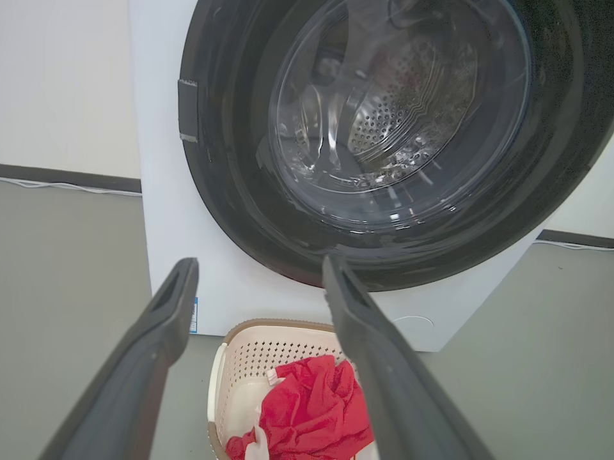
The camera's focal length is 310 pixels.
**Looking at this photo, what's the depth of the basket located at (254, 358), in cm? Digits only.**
54.8

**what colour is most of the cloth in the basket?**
red

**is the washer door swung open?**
no, it's closed

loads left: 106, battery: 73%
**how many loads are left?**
106 loads

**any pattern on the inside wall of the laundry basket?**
Yes, it's covered in rows of small holes.

